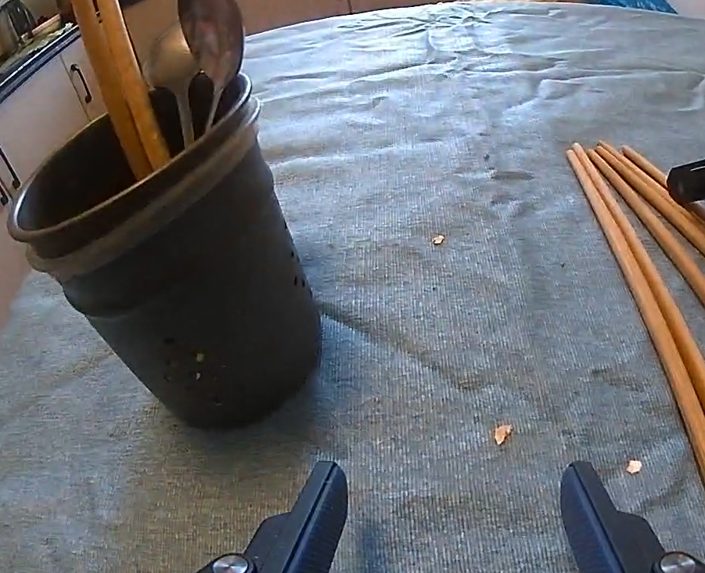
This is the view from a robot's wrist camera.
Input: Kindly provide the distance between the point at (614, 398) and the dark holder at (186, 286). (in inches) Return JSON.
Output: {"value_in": 5.6}
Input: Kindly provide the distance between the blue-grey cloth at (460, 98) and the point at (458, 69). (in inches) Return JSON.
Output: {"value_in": 2.1}
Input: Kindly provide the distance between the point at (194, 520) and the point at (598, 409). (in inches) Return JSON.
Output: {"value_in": 5.8}
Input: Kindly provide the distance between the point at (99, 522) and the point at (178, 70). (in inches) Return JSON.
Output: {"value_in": 6.5}
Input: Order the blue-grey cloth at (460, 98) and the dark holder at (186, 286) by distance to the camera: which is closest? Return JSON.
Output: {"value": "dark holder"}
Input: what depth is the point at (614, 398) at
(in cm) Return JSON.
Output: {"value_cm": 14.6}
